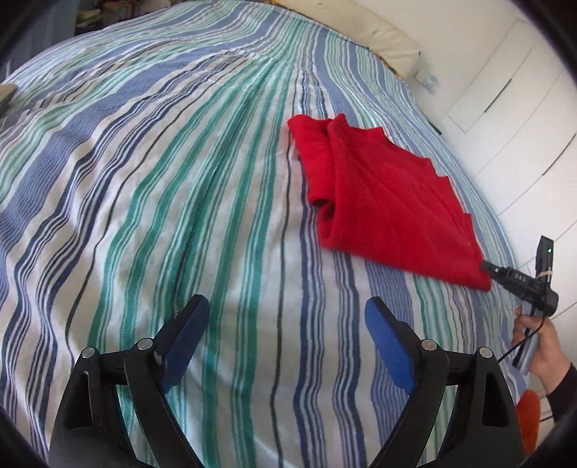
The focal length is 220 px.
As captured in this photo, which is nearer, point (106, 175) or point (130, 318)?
point (130, 318)

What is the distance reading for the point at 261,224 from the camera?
15.4 centimetres

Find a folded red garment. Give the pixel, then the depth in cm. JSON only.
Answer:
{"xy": [382, 190], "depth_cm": 22.1}

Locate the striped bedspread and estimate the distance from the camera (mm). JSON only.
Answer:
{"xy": [180, 179], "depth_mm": 144}

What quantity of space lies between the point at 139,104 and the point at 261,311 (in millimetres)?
238

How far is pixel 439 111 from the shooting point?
1.458 m

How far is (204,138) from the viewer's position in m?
0.177

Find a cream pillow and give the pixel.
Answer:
(364, 32)

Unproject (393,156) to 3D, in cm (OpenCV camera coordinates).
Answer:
(17.5, -13.5, 31.4)

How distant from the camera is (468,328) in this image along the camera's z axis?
0.635ft

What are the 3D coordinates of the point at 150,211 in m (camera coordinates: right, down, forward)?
(-0.085, -0.017, 0.123)

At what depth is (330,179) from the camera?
186 mm

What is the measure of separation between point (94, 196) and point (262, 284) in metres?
0.130

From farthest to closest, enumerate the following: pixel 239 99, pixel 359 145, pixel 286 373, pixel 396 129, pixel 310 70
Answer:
pixel 310 70
pixel 396 129
pixel 359 145
pixel 239 99
pixel 286 373

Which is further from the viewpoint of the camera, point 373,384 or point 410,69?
point 410,69

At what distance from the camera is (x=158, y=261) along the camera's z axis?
11.2cm

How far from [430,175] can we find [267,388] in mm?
420

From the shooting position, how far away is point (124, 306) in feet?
0.299

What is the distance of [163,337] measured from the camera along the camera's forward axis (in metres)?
0.070

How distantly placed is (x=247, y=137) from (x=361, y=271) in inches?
6.38
